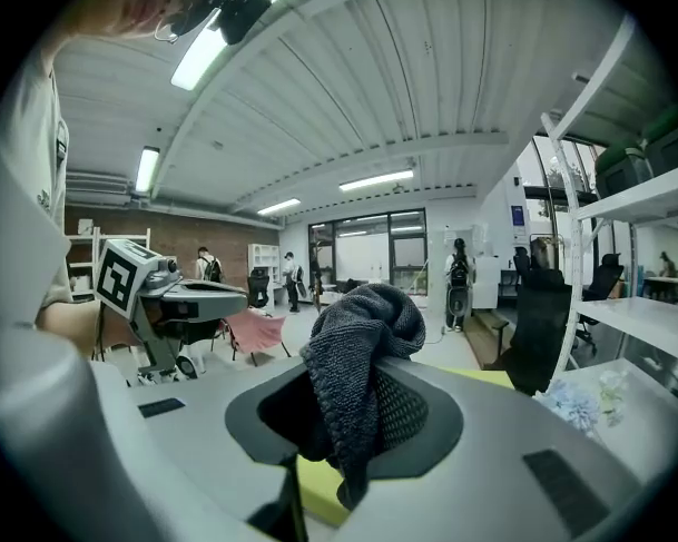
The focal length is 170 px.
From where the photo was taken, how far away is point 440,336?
244.8 cm

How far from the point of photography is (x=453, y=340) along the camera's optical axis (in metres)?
2.25

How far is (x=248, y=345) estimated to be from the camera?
170.1 centimetres

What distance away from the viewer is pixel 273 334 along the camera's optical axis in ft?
6.45

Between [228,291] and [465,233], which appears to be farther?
[465,233]

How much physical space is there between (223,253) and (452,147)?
5228mm

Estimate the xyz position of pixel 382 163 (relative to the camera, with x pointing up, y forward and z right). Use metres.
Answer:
(1.848, 2.543, 0.730)

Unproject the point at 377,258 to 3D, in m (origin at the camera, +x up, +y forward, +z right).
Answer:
(0.312, 4.194, 0.986)

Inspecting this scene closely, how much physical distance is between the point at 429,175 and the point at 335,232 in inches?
114.84

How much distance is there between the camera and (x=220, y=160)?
2.07 m

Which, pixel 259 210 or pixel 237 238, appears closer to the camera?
pixel 259 210

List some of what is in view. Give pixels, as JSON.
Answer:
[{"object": "cloth", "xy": [360, 344]}]

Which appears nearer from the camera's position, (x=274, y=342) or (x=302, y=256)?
(x=274, y=342)

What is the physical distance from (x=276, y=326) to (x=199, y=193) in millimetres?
3390

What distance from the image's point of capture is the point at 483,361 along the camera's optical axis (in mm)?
1435

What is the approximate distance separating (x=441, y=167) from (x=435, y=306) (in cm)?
275.9

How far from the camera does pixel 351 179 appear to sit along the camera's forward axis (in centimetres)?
318.2

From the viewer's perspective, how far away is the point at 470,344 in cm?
198.4
